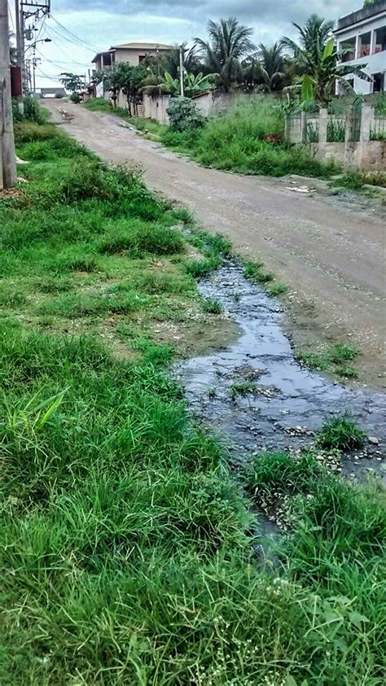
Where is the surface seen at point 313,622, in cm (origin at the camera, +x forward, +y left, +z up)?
(213, -42, -97)

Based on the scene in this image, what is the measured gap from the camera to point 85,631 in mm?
2168

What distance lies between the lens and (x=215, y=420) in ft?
13.4

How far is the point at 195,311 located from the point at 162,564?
3952 mm

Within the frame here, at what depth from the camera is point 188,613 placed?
2.21m

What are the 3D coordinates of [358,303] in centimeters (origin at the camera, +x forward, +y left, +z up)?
(637, -171, 41)

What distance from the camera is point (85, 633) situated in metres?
2.16

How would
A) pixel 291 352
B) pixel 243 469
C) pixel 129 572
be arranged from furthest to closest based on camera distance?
pixel 291 352 > pixel 243 469 > pixel 129 572

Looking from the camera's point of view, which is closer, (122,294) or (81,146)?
(122,294)

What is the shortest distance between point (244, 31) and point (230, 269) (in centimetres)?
3720

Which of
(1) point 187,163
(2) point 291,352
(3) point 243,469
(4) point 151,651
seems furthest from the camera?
(1) point 187,163

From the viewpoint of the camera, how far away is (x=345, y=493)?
2.98 m

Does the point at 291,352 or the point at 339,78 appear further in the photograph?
the point at 339,78

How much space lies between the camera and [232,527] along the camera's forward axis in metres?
2.86

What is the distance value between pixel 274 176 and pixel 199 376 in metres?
13.4

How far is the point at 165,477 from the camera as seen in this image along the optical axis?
3.10 m

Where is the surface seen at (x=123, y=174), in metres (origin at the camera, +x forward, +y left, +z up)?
(12.51, 1.41, 3.42)

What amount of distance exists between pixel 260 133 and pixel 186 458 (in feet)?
59.3

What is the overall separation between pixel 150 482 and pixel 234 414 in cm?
121

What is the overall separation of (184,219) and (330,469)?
7.94 meters

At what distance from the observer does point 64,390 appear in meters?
3.74

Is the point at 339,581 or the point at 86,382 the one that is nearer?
the point at 339,581

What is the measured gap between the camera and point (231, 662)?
2.04 m
